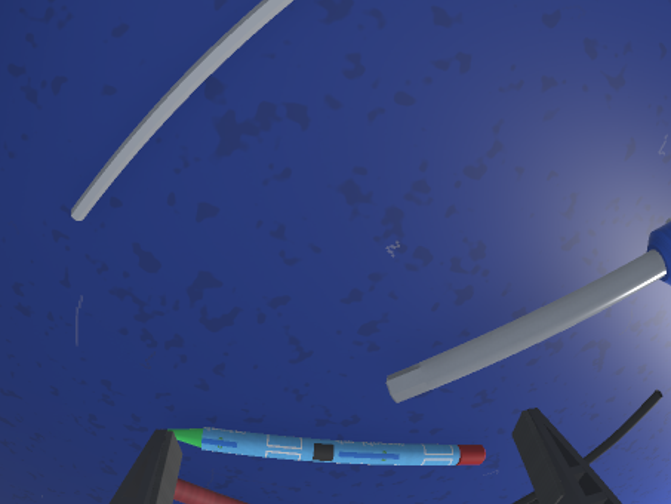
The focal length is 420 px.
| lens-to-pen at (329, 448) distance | 13 centimeters |
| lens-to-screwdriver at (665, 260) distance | 9 centimeters |
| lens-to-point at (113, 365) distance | 11 centimeters |
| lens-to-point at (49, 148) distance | 8 centimeters |
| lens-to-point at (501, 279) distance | 10 centimeters |
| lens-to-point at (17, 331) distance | 10 centimeters |
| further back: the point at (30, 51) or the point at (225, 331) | The point at (225, 331) |
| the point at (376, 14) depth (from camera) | 7 centimeters |
